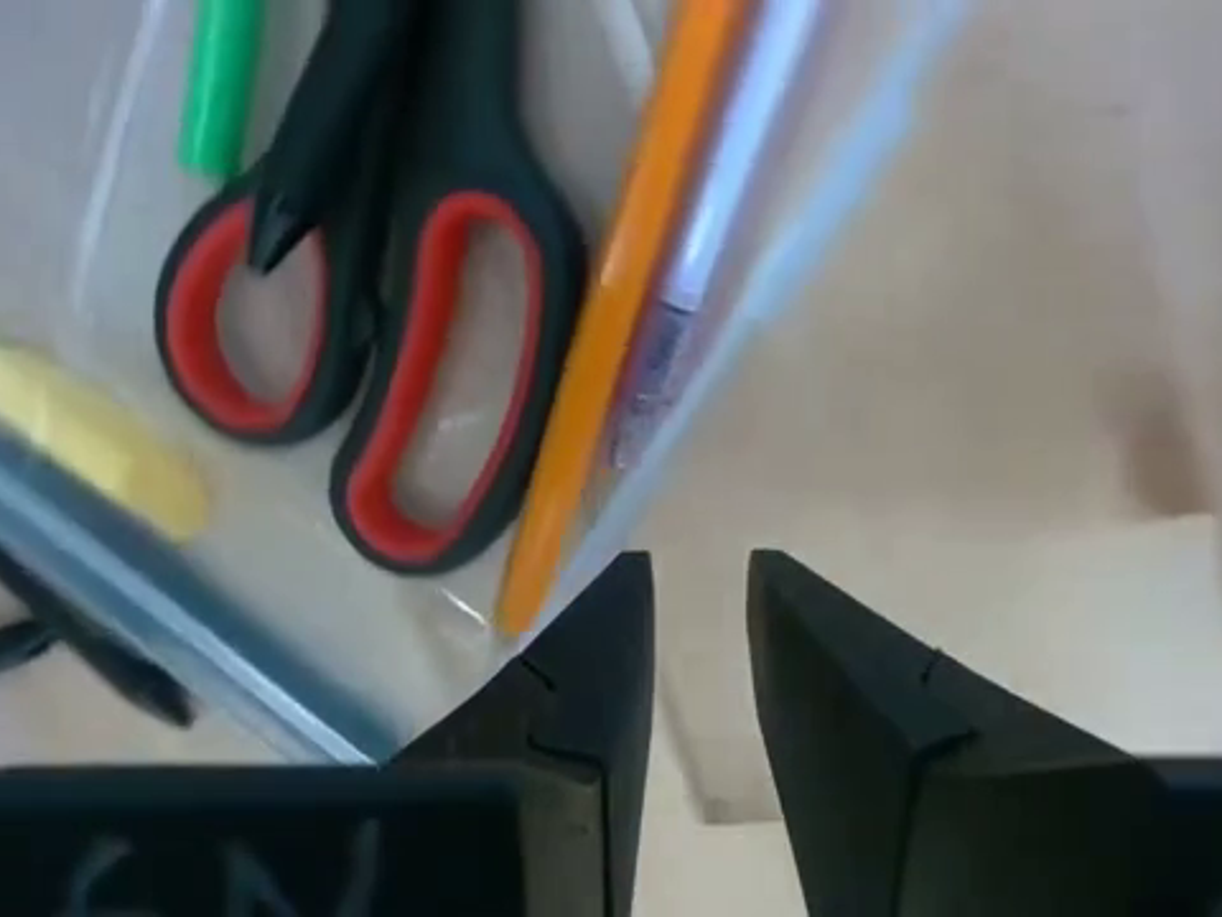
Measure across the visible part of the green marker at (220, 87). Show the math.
Real size ≈ 1.1 cm
Opposite edges: (186, 82), (249, 92)
Size in the image = √((249 - 186)² + (92 - 82)²) = 64 px
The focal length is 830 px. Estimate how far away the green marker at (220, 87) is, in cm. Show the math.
Distance = focal length × real size / size in the image = 830 × 1.1 / 64 = 14.3 cm
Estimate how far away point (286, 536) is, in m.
0.165
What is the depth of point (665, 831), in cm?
15.6
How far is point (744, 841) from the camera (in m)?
0.150
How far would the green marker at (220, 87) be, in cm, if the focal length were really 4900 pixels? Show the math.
Distance = focal length × real size / size in the image = 4900 × 1.1 / 64 = 84.2 cm
